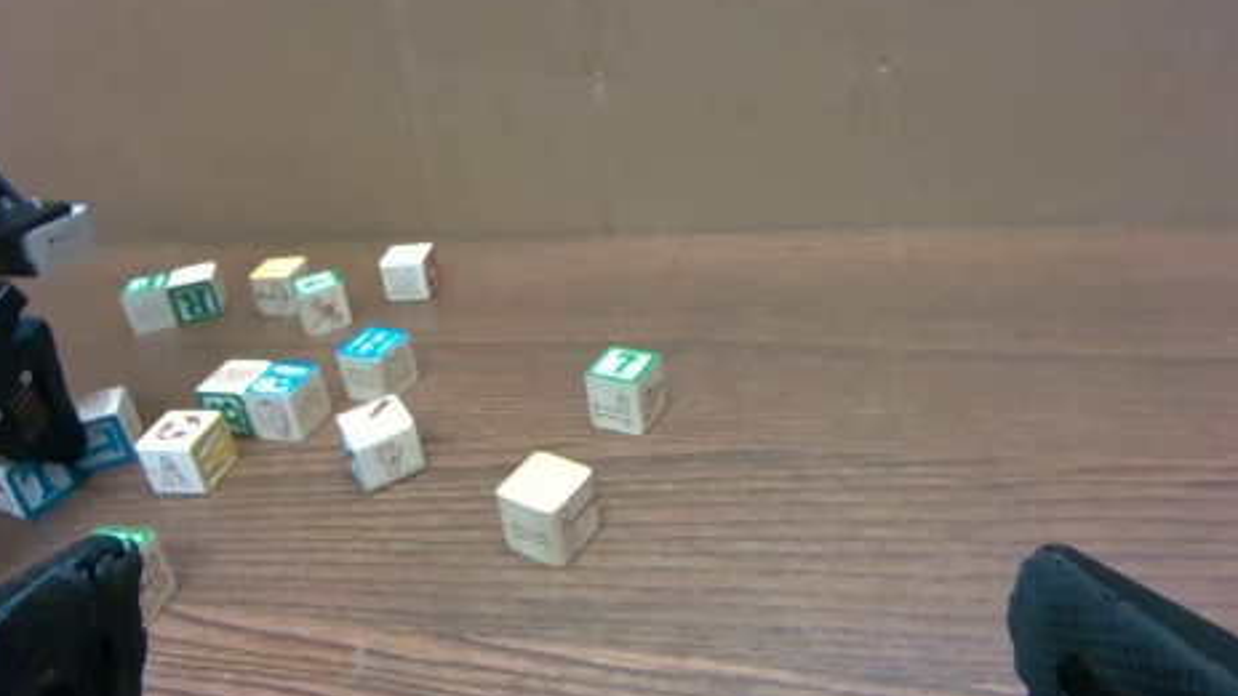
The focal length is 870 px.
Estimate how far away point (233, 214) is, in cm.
74.6
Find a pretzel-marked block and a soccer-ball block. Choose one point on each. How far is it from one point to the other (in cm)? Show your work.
Pretzel-marked block: at (185, 446), depth ≈ 41.1 cm
Soccer-ball block: at (284, 396), depth ≈ 44.3 cm
Offset across the image ≈ 4.1 cm
Depth offset = 44.3 - 41.1 = 3.2 cm
Distance = √(offset across the image² + depth offset²) = √(4.1² + 3.2²) = 5.2 cm
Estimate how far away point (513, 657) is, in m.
0.314
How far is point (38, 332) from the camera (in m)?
0.400
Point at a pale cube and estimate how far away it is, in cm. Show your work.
Position in the image: (545, 497)
Edge pixels: (510, 547), (588, 470)
Span in pixels = √((588 - 510)² + (547 - 470)²) = 110 px
Real span ≈ 4.6 cm
Distance = focal length × real span / span in pixels = 870 × 4.6 / 110 = 36.4 cm
